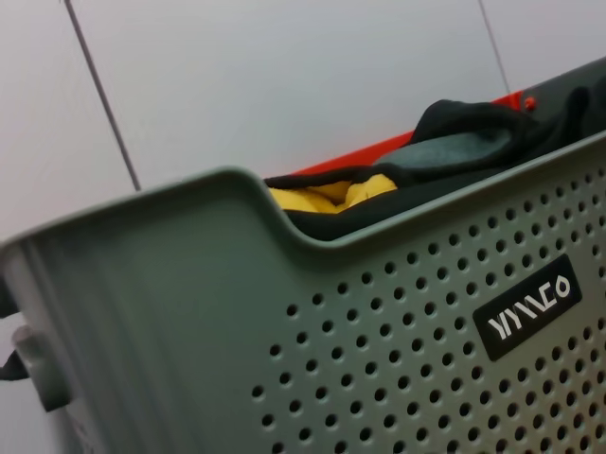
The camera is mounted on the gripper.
From where the picture was taken, the storage box located at <190, 313> is about 17.8 cm away.
Of the point at <112, 26> and the point at <472, 358>, the more distant from the viewpoint is the point at <112, 26>.
The estimated depth of the point at <332, 196> from the camera is 30.4 cm.
